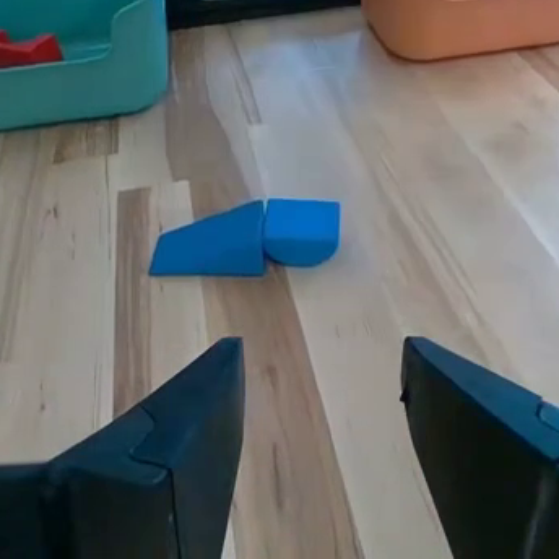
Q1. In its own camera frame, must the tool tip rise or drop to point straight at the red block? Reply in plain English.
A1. I'd say up.

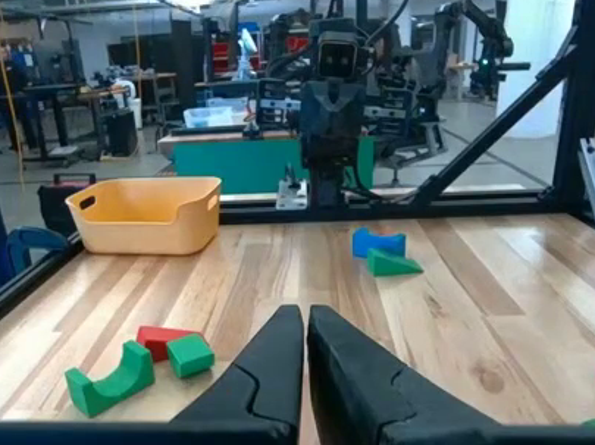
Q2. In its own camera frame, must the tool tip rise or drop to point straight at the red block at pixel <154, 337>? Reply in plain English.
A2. I'd say down.

